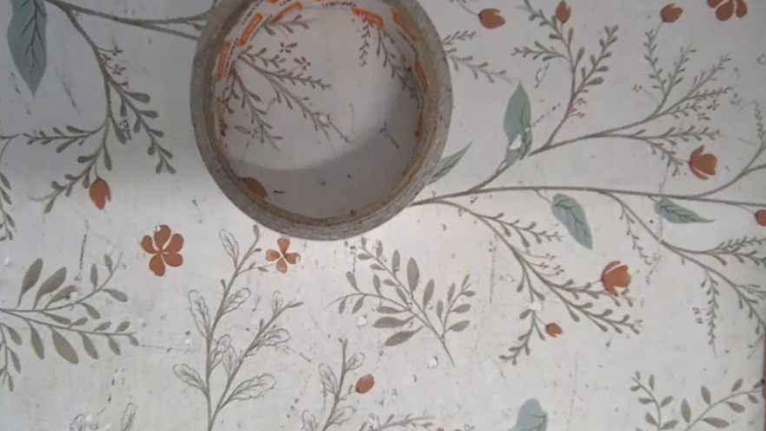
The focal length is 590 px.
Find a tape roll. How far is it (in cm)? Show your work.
Position in the image: (318, 30)
Opposite edges: (191, 98), (451, 98)
Size in the image = 451 − 191 = 260 px
Actual size ≈ 8.9 cm
Distance = focal length × actual size / size in the image = 590 × 8.9 / 260 = 20.2 cm
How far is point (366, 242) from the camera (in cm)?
22.4
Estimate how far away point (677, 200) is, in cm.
22.6
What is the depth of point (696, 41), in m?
0.226
